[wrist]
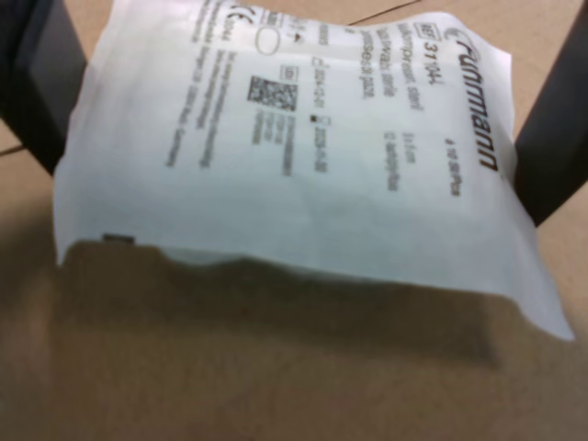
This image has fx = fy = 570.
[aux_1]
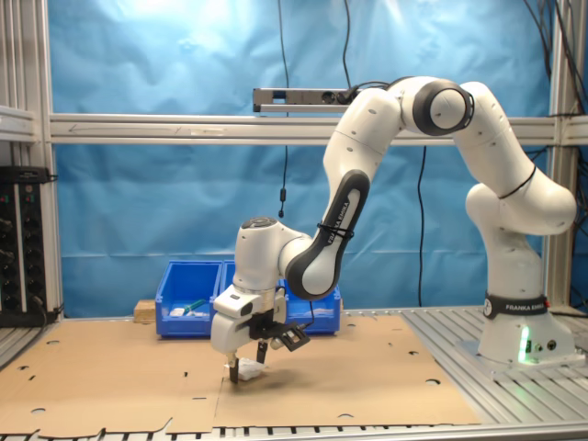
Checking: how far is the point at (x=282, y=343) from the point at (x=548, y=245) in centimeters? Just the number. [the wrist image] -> 5.9
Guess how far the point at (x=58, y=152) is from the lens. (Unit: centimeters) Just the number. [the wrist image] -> 9.8
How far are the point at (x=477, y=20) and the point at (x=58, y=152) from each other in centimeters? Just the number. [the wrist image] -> 13.1
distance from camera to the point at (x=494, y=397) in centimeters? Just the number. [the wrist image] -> 9.4
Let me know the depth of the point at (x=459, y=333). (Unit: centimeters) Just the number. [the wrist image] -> 10.1
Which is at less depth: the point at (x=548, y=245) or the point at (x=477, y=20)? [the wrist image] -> point at (x=548, y=245)
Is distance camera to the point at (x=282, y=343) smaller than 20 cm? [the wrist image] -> Yes
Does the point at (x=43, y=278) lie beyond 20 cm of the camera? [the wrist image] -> No
